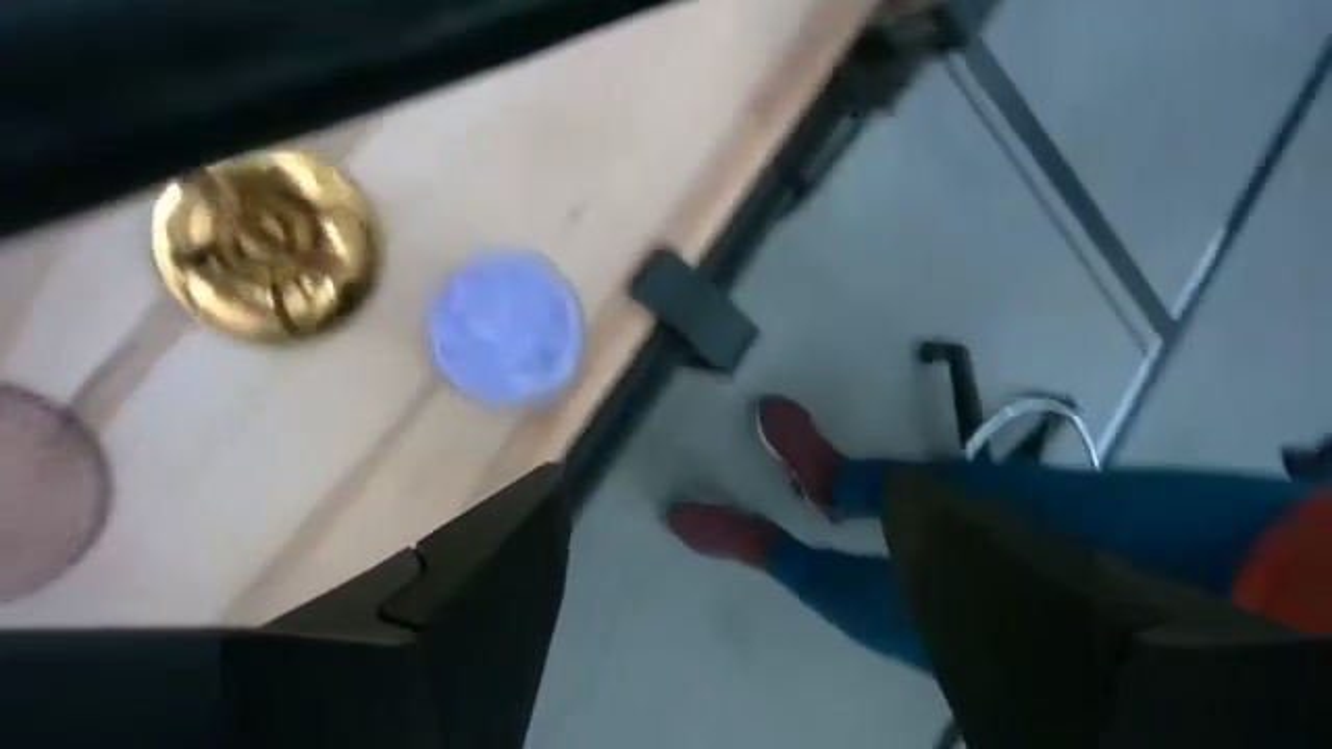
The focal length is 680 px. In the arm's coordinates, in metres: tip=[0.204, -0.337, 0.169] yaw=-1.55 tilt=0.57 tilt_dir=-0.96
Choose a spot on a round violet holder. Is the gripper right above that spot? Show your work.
Round violet holder: at (506, 329)
Where the gripper would land: (493, 416)
Offset right in the image: about -0.003 m
Offset up in the image: about 0.032 m
Image right, in the arm's axes = (cos(yaw), sin(yaw)) = (cos(-1.55), sin(-1.55)) = (0.021, -1.000)
Image up, in the arm's axes = (-sin(yaw), cos(yaw)) = (1.000, 0.021)
Move = offset right * image right + offset up * image up = -0.003 * (0.021, -1.000) + 0.032 * (1.000, 0.021) = (0.032, 0.004) m
Target = tip + move = (0.204, -0.337) + (0.032, 0.004) = (0.236, -0.333) m
Distance to move = sqrt(0.032^2 + 0.004^2) = 0.032 m
Lined up (within 0.02 m)? 0.032 >= 0.02, so no
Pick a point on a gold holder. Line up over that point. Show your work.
Gold holder: at (265, 242)
Where the gripper would land: (493, 416)
Offset right in the image: about -0.073 m
Offset up in the image: about 0.060 m
Image right, in the arm's axes = (cos(yaw), sin(yaw)) = (cos(-1.55), sin(-1.55)) = (0.021, -1.000)
Image up, in the arm's axes = (-sin(yaw), cos(yaw)) = (1.000, 0.021)
Move = offset right * image right + offset up * image up = -0.073 * (0.021, -1.000) + 0.060 * (1.000, 0.021) = (0.058, 0.074) m
Target = tip + move = (0.204, -0.337) + (0.058, 0.074) = (0.262, -0.263) m
Distance to move = sqrt(0.058^2 + 0.074^2) = 0.094 m
Lined up already (within 0.02 m)? 0.094 >= 0.02, so no
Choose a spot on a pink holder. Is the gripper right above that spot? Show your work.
Pink holder: at (42, 496)
Where the gripper would land: (493, 416)
Offset right in the image: about -0.134 m
Offset up in the image: about -0.018 m
Image right, in the arm's axes = (cos(yaw), sin(yaw)) = (cos(-1.55), sin(-1.55)) = (0.021, -1.000)
Image up, in the arm's axes = (-sin(yaw), cos(yaw)) = (1.000, 0.021)
Move = offset right * image right + offset up * image up = -0.134 * (0.021, -1.000) + (-0.018) * (1.000, 0.021) = (-0.021, 0.134) m
Target = tip + move = (0.204, -0.337) + (-0.021, 0.134) = (0.183, -0.203) m
Distance to move = sqrt((-0.021)^2 + 0.134^2) = 0.136 m
Lined up (within 0.02 m)? 0.136 >= 0.02, so no
